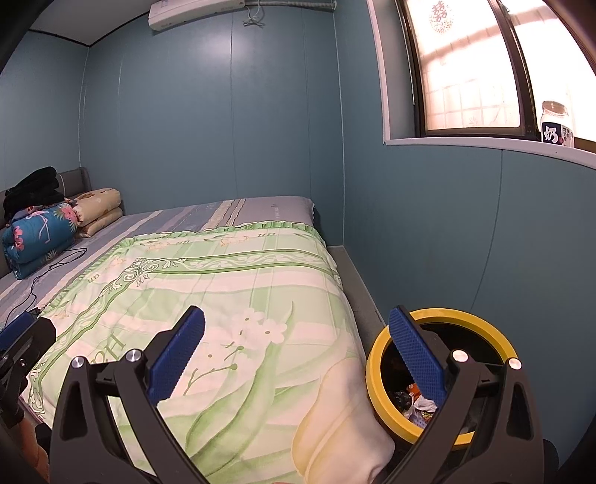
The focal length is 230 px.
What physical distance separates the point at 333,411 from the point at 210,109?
1965mm

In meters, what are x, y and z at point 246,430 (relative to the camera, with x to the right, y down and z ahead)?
(-0.064, 0.239, 0.210)

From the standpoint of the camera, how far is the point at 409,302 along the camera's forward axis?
792mm

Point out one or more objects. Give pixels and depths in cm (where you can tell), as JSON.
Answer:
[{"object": "striped sheet", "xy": [231, 212], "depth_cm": 140.2}, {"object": "jar", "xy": [557, 123]}, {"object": "narrow floor strip", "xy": [358, 283], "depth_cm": 142.3}]

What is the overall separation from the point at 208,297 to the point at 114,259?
0.595 m

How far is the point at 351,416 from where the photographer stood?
236mm

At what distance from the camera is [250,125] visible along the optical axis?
5.225 ft

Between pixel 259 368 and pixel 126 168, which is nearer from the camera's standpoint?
pixel 259 368

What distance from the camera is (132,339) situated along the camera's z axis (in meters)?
0.360

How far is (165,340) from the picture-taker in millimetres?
78

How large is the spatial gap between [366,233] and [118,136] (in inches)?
91.88

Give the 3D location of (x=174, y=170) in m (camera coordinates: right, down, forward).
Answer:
(-1.045, -0.603, 1.687)

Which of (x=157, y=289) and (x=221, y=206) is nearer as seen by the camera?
(x=157, y=289)

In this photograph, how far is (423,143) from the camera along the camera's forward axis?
617 millimetres

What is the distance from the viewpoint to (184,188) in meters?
1.751

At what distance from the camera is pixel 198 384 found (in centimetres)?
28.0

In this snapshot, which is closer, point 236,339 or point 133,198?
point 236,339

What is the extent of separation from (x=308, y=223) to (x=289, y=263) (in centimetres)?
57.5
